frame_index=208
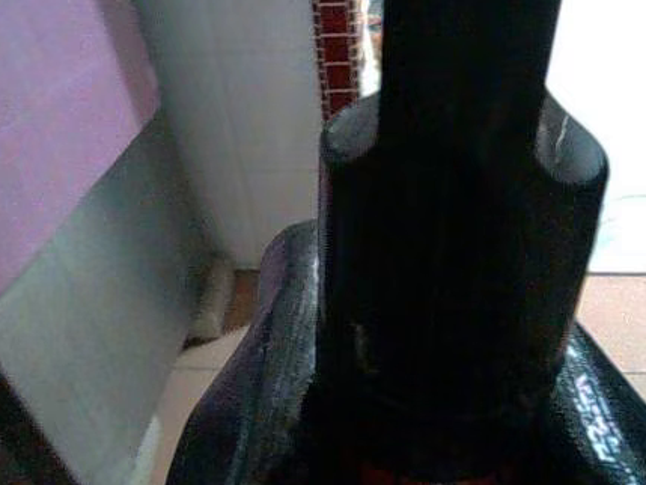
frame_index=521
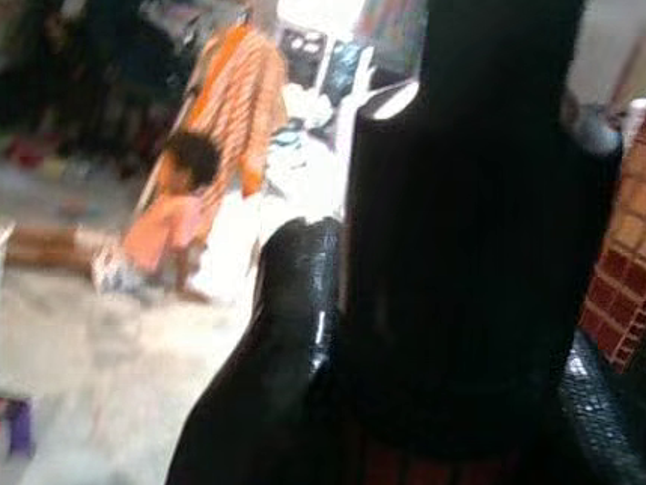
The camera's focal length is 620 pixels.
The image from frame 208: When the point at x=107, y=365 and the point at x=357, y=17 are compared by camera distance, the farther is the point at x=357, y=17.
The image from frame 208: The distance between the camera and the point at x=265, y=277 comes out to 87 mm.
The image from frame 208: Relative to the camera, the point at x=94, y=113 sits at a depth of 825 mm.
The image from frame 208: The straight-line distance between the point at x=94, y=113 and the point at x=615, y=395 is 849 mm.
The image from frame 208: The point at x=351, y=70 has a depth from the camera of 1071 mm.
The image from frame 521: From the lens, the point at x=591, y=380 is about 63 mm away.
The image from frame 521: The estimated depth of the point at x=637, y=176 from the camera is 850 mm.
